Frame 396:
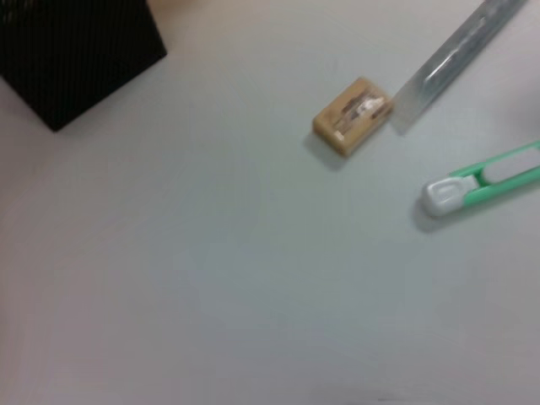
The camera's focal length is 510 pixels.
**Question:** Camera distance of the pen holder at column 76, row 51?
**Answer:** Approximately 22.9 cm.

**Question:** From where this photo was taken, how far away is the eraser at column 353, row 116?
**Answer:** Approximately 23.5 cm.

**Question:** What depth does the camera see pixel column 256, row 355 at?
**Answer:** Approximately 21.4 cm.

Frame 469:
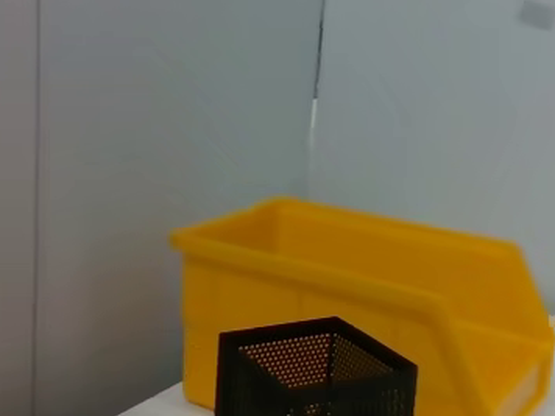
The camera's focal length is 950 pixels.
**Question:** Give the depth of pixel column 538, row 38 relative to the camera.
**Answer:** Approximately 83.1 cm.

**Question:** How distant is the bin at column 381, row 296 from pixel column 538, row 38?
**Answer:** Approximately 40.0 cm.

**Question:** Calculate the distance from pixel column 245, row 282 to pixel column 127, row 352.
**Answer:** Approximately 16.1 cm.

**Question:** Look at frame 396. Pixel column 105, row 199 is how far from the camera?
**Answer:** Approximately 24.4 cm.

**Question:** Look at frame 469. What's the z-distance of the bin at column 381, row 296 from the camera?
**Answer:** Approximately 52.5 cm.

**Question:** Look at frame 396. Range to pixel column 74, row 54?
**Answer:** Approximately 23.0 cm.

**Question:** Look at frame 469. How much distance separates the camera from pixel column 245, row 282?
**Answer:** Approximately 57.5 cm.

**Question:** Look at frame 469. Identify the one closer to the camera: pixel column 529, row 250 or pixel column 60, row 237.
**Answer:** Pixel column 60, row 237.

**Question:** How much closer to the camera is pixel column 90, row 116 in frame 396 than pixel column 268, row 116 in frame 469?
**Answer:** 57.5 cm.

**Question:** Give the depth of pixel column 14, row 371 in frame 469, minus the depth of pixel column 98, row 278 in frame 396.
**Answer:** 35.8 cm.

